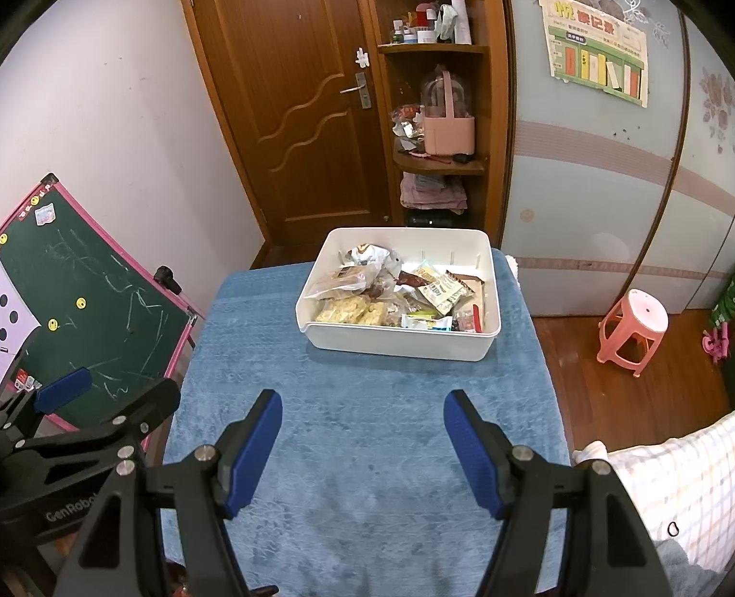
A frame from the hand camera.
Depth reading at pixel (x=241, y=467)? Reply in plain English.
Roughly 7.1 cm.
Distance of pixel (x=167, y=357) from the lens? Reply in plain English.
Maybe 67.4 cm.
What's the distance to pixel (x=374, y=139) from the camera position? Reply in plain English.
Close to 130.9 cm.
